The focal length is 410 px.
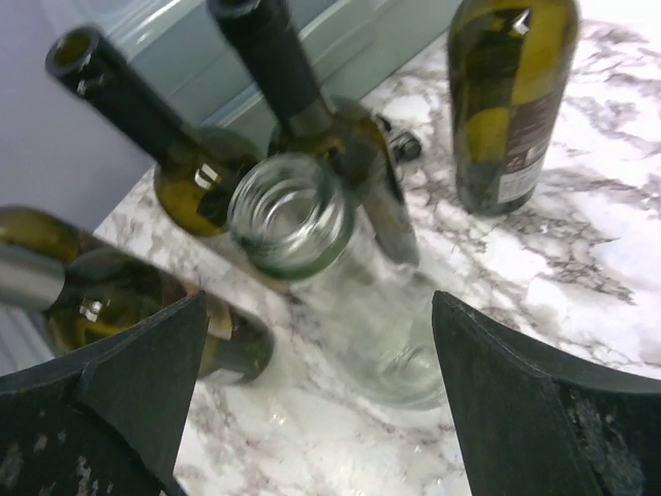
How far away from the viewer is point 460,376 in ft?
0.378

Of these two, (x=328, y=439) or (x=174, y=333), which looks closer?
(x=174, y=333)

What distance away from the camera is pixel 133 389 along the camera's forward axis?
3.76 inches

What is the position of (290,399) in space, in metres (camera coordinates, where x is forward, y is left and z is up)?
(0.381, 0.041, -0.140)

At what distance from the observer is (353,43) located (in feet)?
1.305

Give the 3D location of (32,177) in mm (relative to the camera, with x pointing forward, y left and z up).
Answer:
(487, 367, 90)

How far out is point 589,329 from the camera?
0.329 m

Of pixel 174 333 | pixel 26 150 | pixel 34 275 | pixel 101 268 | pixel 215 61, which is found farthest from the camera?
pixel 26 150

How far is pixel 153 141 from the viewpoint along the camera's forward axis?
0.205 metres

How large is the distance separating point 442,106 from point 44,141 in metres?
0.468

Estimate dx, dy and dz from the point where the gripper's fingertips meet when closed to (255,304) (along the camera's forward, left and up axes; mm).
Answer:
(281, 77, -37)

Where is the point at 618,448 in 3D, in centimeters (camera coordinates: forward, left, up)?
(5.6, -4.0, -2.8)

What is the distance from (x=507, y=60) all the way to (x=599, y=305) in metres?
0.223

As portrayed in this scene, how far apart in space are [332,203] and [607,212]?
36.1 centimetres

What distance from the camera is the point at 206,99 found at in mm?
375

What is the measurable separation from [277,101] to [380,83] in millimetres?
345

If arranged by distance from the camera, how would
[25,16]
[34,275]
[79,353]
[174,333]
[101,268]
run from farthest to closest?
[25,16]
[101,268]
[34,275]
[174,333]
[79,353]

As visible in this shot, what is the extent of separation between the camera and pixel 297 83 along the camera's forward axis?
0.177 m

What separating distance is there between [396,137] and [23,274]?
0.341 m

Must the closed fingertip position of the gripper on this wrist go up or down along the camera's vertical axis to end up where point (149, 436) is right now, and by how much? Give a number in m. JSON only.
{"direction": "down", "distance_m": 0.028}

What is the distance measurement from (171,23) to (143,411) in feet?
1.044

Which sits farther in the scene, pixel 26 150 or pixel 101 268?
pixel 26 150

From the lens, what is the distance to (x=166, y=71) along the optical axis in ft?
1.114

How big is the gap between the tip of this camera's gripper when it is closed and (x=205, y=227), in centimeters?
12.8

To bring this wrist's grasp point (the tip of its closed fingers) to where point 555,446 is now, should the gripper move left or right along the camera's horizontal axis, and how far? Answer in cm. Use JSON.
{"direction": "right", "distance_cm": 4.2}

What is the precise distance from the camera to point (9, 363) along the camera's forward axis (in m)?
0.502

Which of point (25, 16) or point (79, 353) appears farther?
point (25, 16)
